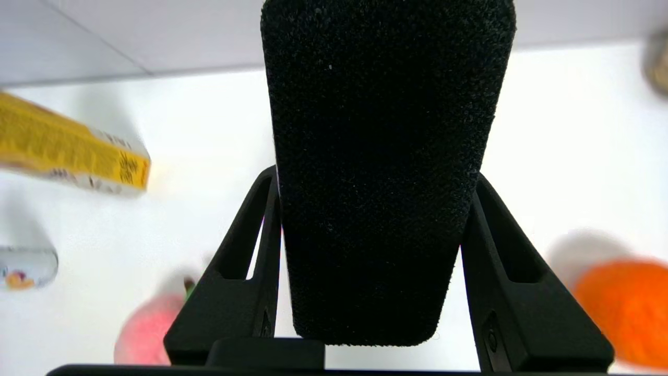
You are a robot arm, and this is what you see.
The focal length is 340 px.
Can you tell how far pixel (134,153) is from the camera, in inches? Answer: 15.9in
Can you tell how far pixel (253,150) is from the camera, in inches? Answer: 15.5in
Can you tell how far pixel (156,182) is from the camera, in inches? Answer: 16.6in
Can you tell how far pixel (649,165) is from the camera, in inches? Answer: 11.5in
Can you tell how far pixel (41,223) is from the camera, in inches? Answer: 18.1in
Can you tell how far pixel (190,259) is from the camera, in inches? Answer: 15.2in
